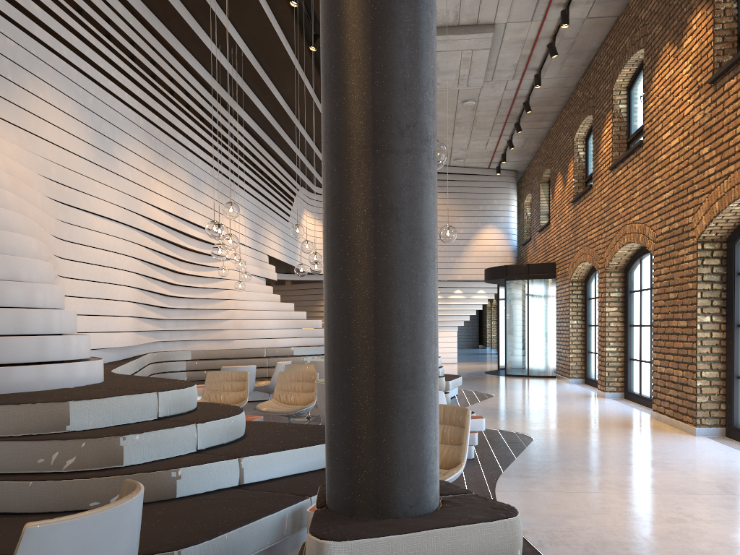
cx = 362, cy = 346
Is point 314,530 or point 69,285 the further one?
point 69,285

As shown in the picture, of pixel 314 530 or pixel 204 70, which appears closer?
pixel 314 530

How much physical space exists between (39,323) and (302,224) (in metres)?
13.9

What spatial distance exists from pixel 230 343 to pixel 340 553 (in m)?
10.1

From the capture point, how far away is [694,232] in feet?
23.8

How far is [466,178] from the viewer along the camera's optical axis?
19674 millimetres

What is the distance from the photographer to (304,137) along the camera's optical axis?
14467 mm

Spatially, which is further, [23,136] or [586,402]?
[586,402]

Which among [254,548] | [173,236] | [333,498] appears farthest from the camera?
[173,236]

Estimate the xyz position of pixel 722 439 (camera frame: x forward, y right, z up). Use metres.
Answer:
(7.09, 4.00, -1.04)

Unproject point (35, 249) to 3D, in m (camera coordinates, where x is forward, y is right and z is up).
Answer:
(4.76, -2.44, 0.72)

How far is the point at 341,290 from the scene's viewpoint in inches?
77.3

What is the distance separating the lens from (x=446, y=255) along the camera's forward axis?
19.8 meters

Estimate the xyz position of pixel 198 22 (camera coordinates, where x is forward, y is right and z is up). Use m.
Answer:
(8.97, -2.31, 4.56)

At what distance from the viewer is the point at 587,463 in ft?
19.3

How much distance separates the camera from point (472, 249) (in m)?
19.9

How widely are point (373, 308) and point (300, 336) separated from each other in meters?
11.0

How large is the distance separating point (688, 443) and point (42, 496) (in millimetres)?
6278

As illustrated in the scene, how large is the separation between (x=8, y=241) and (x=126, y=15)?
185 inches

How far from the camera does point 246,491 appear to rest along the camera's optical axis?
3.60 m

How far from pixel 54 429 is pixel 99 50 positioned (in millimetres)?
5227

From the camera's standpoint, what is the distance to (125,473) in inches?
129

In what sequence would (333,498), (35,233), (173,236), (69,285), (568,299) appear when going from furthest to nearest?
(568,299) > (173,236) > (69,285) > (35,233) > (333,498)
